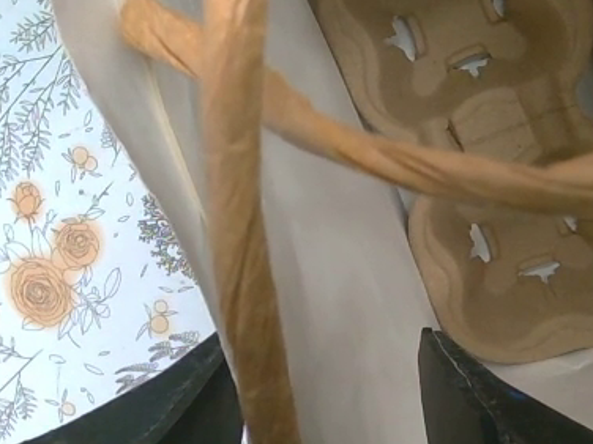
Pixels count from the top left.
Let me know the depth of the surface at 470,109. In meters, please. ~0.273 m
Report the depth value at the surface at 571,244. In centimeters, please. ~30.2 cm
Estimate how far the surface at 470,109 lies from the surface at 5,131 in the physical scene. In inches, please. ~10.4 in
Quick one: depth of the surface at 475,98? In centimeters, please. ~27.2 cm
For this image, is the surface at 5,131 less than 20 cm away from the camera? No
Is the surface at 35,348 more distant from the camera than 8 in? Yes
